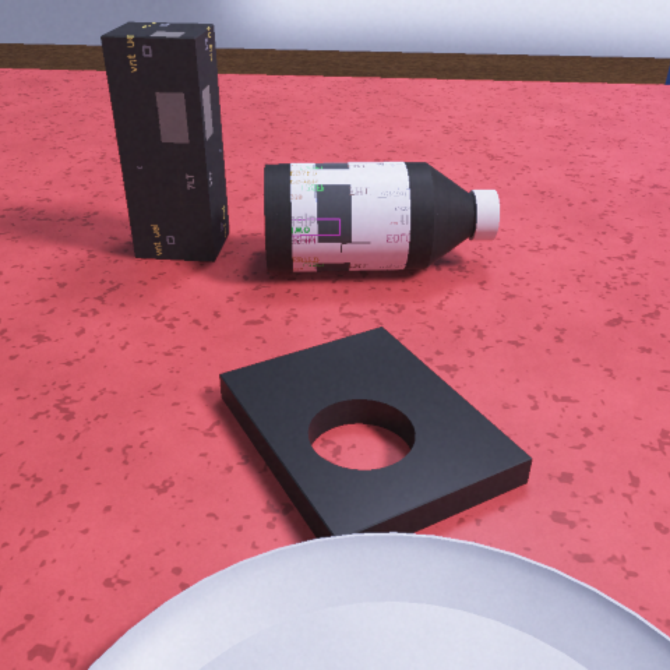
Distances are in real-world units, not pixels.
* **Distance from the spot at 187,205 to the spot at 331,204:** 9cm
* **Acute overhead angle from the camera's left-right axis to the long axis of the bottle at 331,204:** 3°
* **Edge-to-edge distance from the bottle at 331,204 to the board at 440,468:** 6cm
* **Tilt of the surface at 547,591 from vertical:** 51°
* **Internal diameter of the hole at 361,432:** 4cm
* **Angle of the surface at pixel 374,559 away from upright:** 52°
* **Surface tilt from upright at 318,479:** 90°
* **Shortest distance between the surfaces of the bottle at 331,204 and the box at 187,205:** 3cm
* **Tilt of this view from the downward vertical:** 57°
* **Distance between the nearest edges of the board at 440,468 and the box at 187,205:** 13cm
